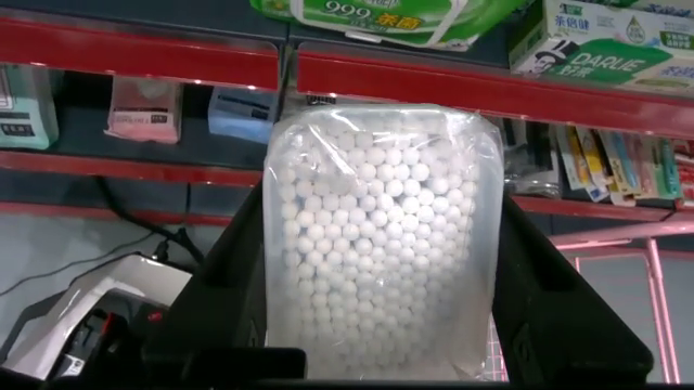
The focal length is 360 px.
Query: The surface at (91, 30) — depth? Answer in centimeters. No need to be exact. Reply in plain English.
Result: Looks like 28 cm.
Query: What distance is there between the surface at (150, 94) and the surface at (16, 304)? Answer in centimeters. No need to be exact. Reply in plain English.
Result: Somewhere around 98 cm.
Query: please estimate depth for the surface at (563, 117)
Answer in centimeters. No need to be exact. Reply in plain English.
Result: 34 cm or so.
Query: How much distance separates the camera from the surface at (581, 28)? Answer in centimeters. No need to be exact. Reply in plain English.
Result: That's 27 cm.
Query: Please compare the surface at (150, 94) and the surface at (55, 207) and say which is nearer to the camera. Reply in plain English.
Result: The surface at (150, 94) is closer to the camera.
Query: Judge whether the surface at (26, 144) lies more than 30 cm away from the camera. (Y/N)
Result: Y
